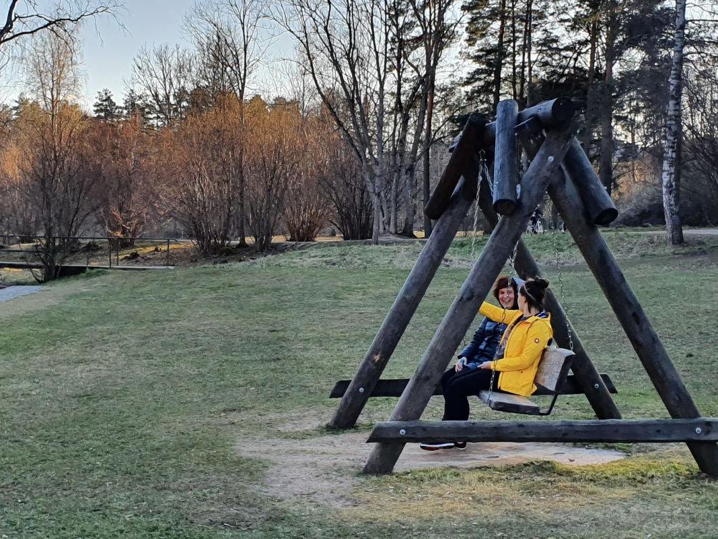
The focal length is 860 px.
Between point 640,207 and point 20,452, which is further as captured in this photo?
point 640,207

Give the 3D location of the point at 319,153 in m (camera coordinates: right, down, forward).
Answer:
(-1.81, -5.37, 39.65)

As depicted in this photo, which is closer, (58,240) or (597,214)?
(597,214)

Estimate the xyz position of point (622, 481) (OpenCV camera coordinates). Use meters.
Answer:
(1.65, 1.33, 5.43)

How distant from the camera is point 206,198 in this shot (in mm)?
31857

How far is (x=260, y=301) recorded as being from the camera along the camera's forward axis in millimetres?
18418

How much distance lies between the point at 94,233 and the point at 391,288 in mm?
36374

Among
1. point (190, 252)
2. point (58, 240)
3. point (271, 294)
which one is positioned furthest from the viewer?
point (190, 252)

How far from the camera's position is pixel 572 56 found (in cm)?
3969

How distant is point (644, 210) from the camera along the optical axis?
3760cm

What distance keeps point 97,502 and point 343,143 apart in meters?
35.8

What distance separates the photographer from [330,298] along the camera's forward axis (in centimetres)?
1840

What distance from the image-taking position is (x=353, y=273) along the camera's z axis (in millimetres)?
23098

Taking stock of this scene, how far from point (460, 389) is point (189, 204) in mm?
26735

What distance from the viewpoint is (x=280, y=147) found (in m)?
32.4

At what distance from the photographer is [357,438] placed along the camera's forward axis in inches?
270

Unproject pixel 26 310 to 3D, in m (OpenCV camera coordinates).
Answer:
(-7.03, 0.86, 17.96)

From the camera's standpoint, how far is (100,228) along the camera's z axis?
173 ft

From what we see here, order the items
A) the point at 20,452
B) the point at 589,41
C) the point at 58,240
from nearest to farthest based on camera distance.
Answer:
the point at 20,452 → the point at 58,240 → the point at 589,41

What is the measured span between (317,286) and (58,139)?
1310 centimetres

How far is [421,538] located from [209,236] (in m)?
27.8

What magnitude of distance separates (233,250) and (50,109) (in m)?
20.6
